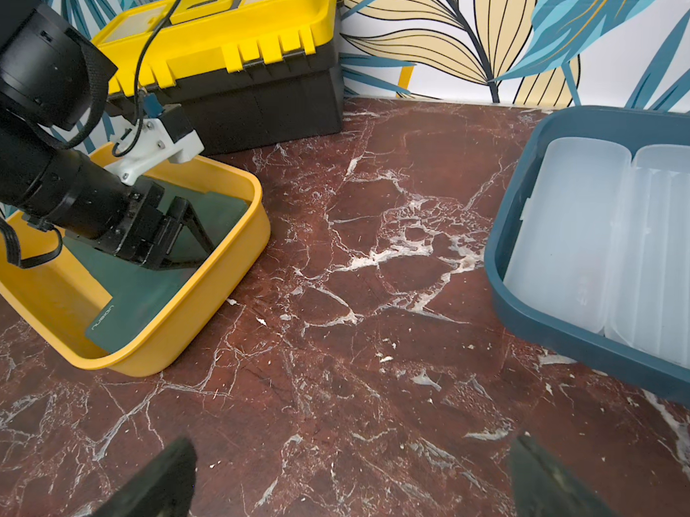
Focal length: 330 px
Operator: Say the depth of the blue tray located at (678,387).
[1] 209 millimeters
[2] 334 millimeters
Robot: 1
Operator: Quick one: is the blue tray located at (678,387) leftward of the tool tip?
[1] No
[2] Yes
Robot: 1
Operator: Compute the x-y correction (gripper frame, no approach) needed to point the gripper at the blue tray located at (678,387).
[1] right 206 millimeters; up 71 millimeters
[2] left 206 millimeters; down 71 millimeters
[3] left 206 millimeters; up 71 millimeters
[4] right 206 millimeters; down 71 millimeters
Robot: 4
